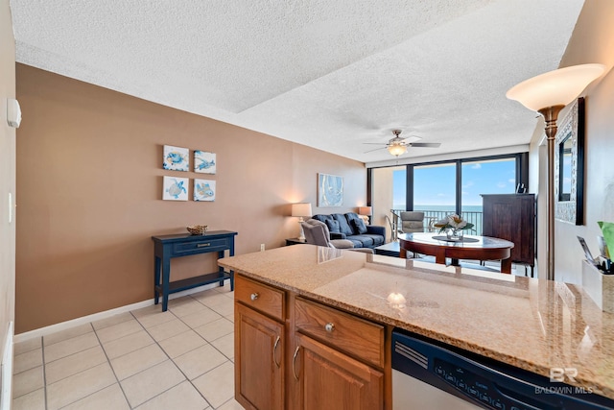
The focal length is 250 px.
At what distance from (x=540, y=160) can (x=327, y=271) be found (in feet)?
13.2

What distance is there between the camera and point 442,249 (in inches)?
106

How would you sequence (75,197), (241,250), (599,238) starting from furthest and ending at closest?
(241,250)
(75,197)
(599,238)

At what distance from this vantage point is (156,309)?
2.83 meters

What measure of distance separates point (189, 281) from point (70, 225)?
1316mm

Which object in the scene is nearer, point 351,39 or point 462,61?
point 351,39

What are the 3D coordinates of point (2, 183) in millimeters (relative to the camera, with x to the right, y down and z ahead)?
(-1472, -102, 1189)

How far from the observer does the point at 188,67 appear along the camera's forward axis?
6.46ft

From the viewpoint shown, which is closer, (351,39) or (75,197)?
(351,39)

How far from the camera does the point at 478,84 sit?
244 centimetres

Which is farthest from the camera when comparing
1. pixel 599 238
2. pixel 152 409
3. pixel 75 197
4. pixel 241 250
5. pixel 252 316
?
pixel 241 250

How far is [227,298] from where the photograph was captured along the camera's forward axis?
3.19m

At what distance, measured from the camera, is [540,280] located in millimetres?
1121

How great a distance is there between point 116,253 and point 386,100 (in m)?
3.46

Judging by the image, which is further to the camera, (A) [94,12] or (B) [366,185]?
(B) [366,185]

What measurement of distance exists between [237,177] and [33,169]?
7.02ft

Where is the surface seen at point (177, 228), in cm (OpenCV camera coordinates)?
(-166, 30, 317)

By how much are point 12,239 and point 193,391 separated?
166 centimetres

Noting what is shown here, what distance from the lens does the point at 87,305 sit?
2.51m

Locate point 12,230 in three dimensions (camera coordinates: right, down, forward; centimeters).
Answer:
(-204, 18, 170)

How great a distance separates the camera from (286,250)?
182 centimetres

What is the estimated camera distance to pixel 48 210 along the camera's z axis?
2.29 meters

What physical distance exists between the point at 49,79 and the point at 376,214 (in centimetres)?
689
